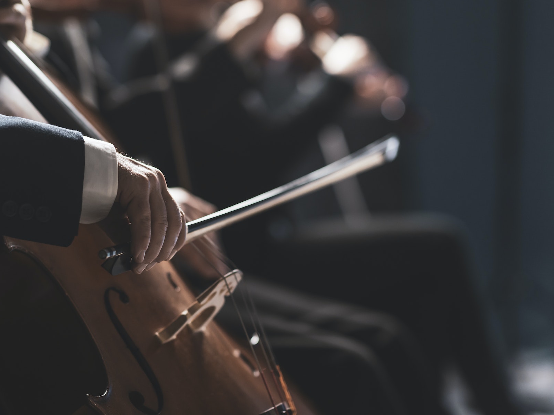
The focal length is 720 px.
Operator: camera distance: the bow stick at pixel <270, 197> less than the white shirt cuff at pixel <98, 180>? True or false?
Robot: false
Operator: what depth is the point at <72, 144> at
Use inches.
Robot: 26.7 inches
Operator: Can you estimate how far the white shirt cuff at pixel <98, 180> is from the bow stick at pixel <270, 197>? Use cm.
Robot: 22.8 centimetres
